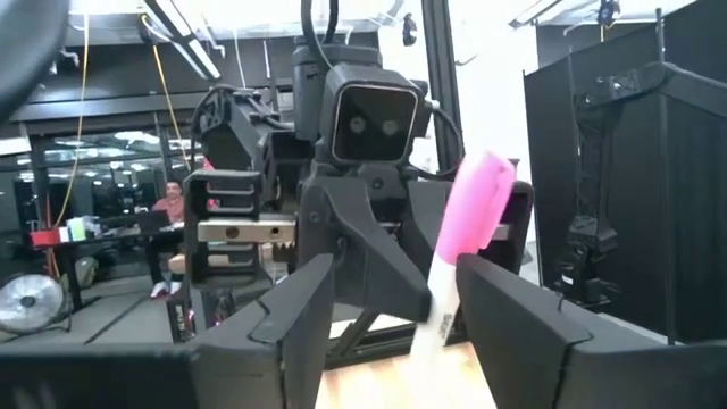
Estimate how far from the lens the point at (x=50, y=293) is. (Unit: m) It's 3.238 m away.
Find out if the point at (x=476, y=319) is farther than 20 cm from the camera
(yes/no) no
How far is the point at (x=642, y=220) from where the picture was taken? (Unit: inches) Maybe 80.9 in.
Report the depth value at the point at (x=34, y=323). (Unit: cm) It's 319.5 cm away.
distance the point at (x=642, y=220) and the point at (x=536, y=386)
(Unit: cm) roughly 250.8 cm
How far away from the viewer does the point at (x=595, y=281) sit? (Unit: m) 0.665 m from the camera.
